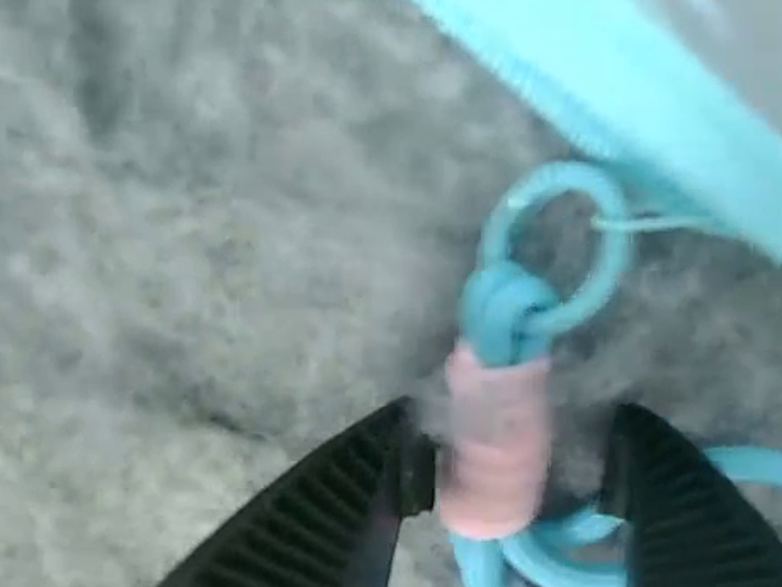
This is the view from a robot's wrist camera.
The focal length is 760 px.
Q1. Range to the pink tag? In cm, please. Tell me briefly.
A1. Measured from the camera, the pink tag is 11.2 cm away.

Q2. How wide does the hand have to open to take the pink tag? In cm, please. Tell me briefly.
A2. To grasp the pink tag, the gripper must open about 1.6 cm.

